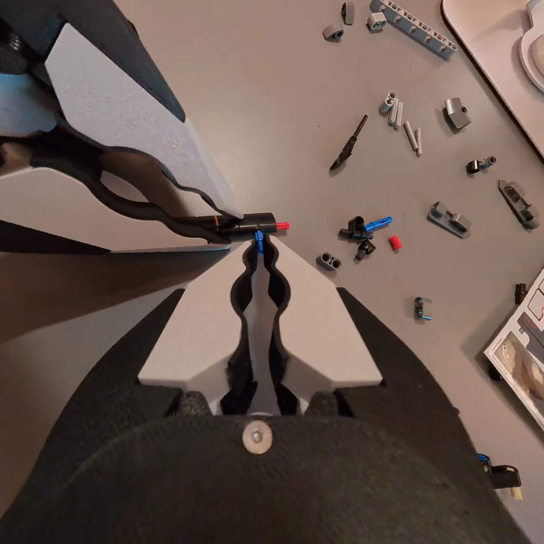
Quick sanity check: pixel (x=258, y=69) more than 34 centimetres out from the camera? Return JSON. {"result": false}
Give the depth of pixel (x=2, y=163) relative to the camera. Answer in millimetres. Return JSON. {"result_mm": 83}
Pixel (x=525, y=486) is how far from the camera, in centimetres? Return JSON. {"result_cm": 18.3}
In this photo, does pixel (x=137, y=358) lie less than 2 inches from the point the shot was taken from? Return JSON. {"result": false}
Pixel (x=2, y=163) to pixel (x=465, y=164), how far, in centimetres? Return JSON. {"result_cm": 29.5}
